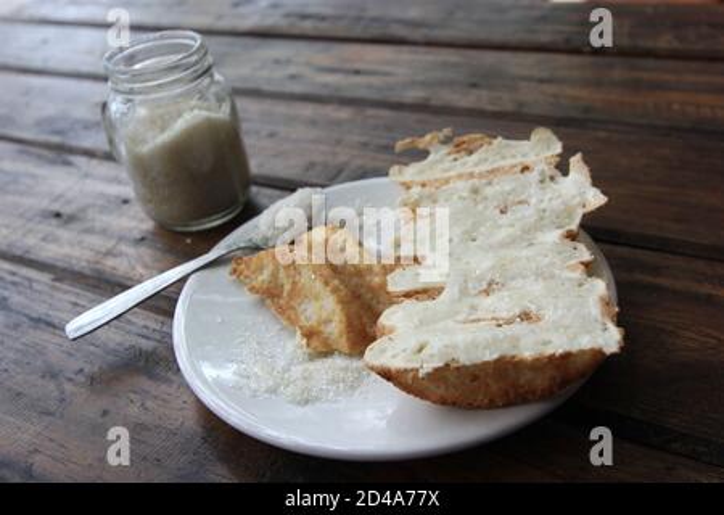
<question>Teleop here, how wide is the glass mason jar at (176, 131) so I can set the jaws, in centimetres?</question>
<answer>8.0 centimetres</answer>
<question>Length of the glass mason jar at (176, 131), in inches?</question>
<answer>4.9 inches</answer>
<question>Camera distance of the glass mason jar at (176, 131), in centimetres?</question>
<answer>71.2 centimetres</answer>
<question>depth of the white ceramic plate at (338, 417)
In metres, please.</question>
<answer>0.554 metres</answer>
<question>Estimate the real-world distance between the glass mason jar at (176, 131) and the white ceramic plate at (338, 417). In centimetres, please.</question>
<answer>24.3 centimetres</answer>
